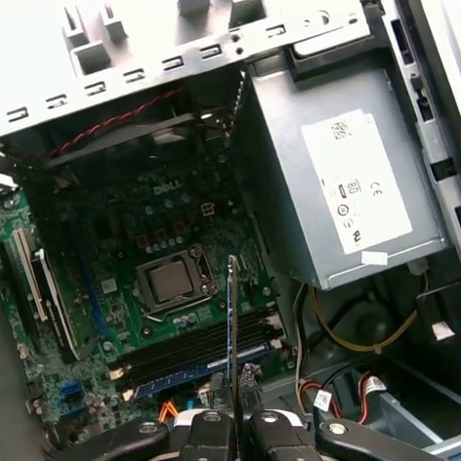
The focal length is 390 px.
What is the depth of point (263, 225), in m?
0.366
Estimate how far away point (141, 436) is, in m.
0.097
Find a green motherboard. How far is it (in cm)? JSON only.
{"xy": [133, 251], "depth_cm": 36.2}
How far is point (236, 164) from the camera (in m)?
0.367
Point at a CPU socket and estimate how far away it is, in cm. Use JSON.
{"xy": [176, 280], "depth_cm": 35.7}
